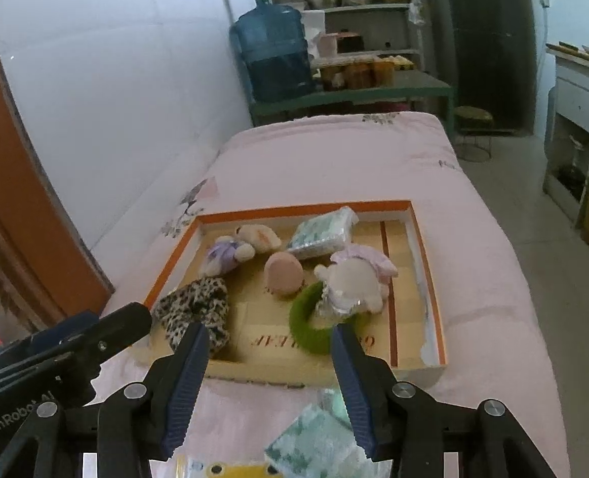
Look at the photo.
camera-to-point at (x=148, y=414) distance - 67 mm
the orange-rimmed tray seen at (x=430, y=303) camera distance - 269 mm
the point at (x=366, y=53) depth estimate - 1149 mm
the point at (x=515, y=355)/the point at (x=431, y=10) closer to camera - The point at (x=515, y=355)
the point at (x=359, y=278) depth - 249 mm
